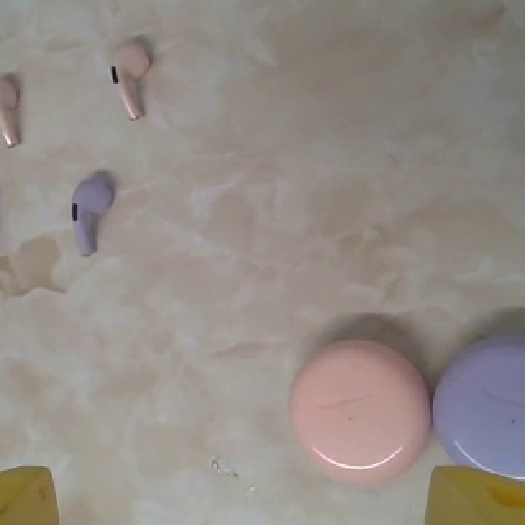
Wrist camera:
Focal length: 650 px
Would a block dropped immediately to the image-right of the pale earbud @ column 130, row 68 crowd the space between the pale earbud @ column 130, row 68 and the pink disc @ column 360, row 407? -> yes
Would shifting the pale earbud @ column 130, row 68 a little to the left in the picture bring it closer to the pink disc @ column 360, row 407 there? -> no
